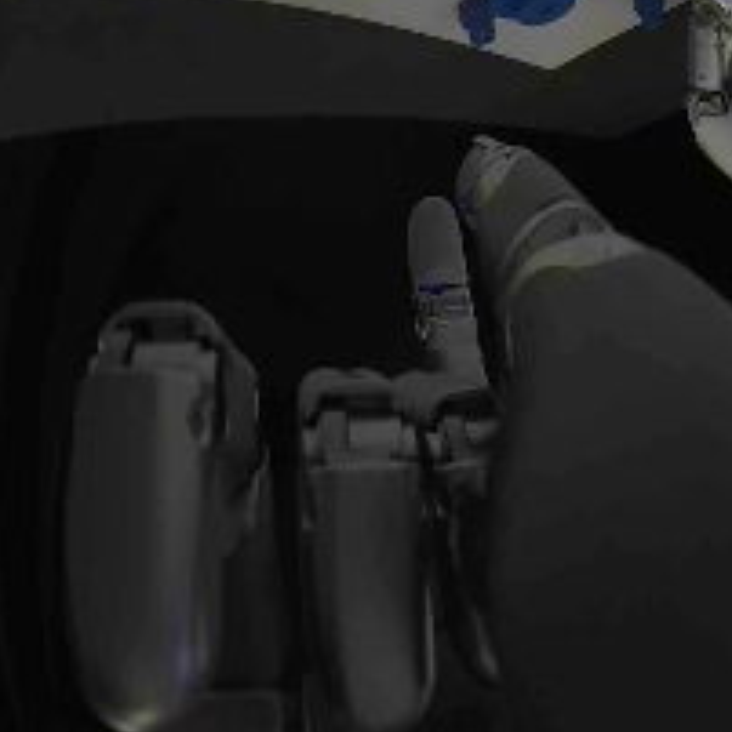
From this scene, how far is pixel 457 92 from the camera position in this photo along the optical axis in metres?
0.408

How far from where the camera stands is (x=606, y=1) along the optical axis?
0.893 ft

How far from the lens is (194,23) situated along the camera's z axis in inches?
8.75

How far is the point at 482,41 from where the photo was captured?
257 millimetres

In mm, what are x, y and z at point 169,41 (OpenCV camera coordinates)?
(-110, -126, 231)

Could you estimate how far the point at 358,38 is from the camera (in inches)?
10.94

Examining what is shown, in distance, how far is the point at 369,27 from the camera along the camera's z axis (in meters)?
0.270

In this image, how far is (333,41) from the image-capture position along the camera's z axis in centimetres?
27.5

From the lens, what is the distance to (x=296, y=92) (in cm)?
33.3

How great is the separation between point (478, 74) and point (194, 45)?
0.238 m

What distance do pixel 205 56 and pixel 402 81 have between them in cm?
16.1

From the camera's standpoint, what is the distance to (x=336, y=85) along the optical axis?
337 mm

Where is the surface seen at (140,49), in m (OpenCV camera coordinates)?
(-0.125, -0.122, 0.228)

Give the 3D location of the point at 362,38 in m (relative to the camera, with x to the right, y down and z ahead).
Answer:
(-0.011, -0.159, 0.281)
